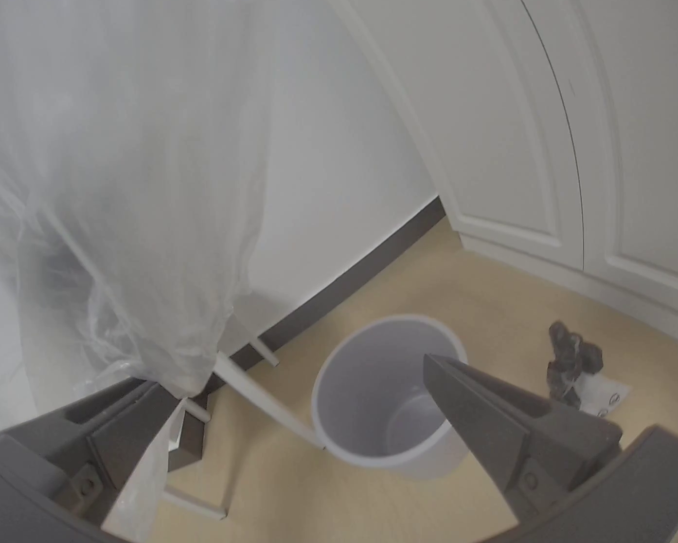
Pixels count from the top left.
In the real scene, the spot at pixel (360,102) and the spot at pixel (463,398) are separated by 34.3 inches, point to point.
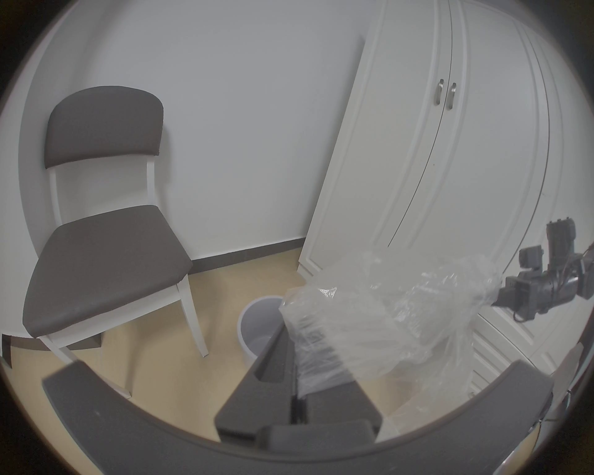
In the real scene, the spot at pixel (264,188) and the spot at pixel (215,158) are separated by 11.5 inches, point to point.
